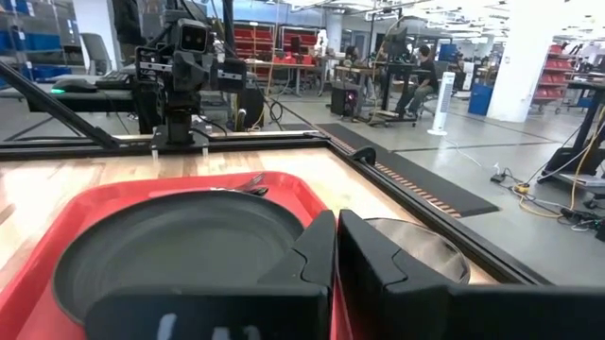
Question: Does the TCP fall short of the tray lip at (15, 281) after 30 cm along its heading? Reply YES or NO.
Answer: NO

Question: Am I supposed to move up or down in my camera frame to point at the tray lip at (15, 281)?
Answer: down

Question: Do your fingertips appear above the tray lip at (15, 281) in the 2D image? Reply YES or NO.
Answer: YES

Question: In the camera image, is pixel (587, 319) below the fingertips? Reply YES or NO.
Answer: YES

